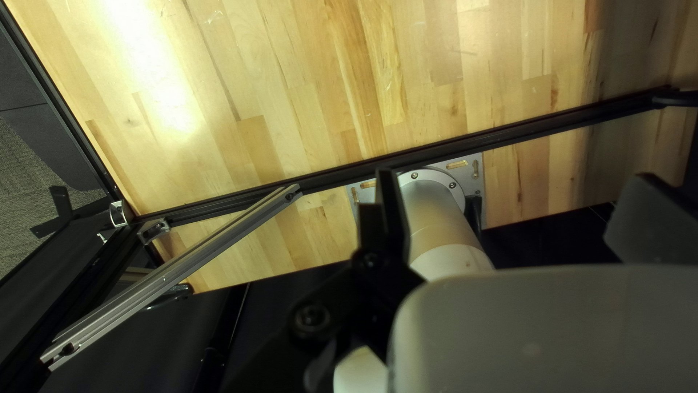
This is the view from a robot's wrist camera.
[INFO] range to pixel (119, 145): 484mm
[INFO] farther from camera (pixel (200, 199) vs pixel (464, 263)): pixel (200, 199)
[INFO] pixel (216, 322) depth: 858mm
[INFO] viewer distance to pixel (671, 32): 448mm
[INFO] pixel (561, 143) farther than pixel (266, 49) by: 69mm
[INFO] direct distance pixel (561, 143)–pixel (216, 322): 760mm
